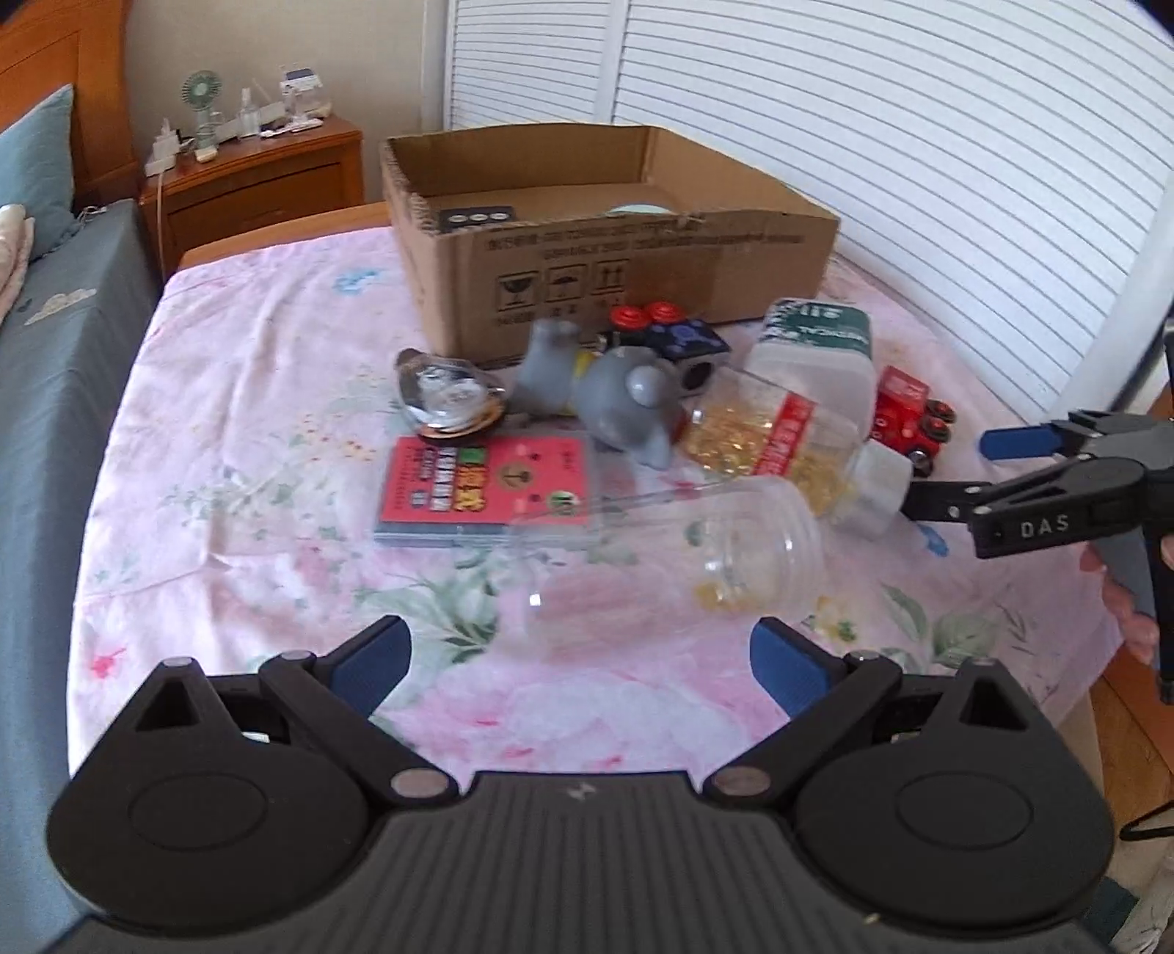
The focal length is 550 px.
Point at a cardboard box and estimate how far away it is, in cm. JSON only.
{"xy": [739, 240], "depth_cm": 26.8}
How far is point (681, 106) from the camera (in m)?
0.617
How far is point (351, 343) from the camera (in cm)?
27.8
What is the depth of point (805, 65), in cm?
44.3
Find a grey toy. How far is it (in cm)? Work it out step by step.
Pixel: (625, 392)
Endpoints: (521, 363), (681, 418)
Size in pixels = √((681 - 521)² + (418 - 363)²) = 169 px
Actual size ≈ 6.9 cm
Distance = focal length × actual size / size in pixels = 550 × 6.9 / 169 = 22.5 cm
